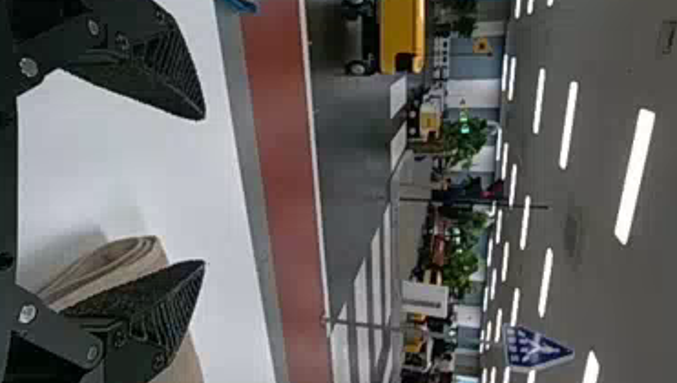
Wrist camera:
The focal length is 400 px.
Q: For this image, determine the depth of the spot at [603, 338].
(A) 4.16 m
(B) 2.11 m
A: A
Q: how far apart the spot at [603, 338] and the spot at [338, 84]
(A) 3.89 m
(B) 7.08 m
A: A
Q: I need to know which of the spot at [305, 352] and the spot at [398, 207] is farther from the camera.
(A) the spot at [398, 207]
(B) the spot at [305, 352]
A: A
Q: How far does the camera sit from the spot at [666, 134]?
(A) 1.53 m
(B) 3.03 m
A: B
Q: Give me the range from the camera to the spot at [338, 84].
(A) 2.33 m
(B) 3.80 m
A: B
